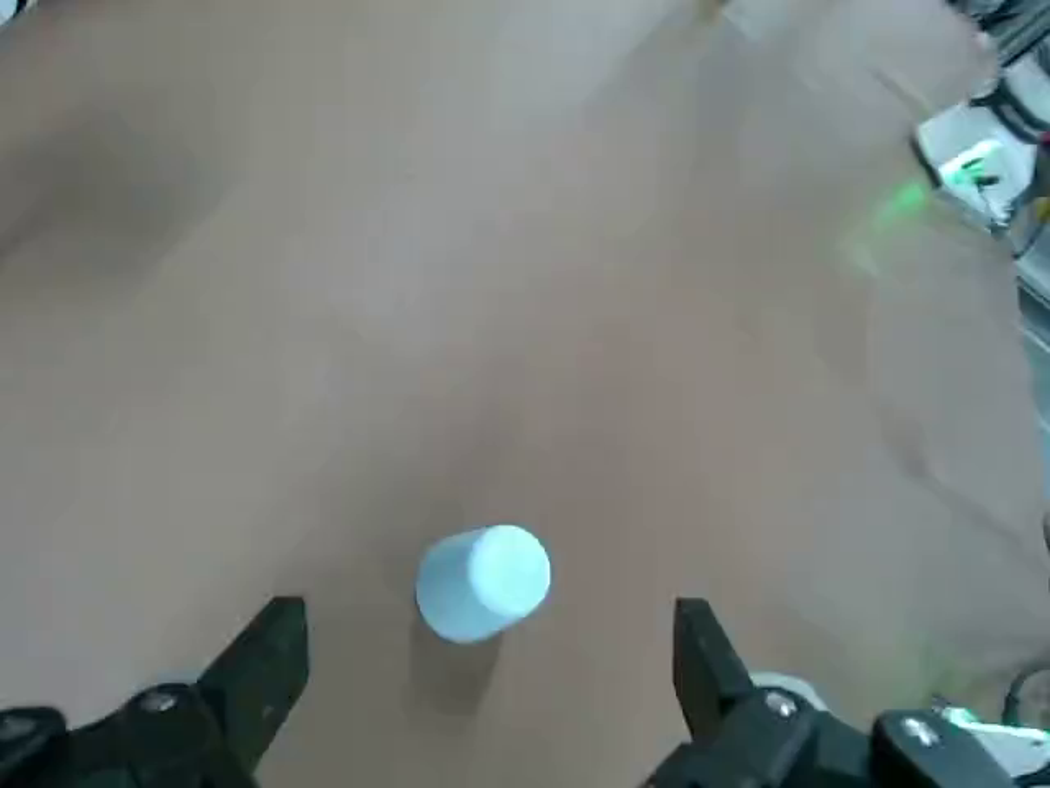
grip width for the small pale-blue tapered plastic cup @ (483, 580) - 6.6 cm
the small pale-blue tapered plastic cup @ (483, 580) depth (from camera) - 38.8 cm
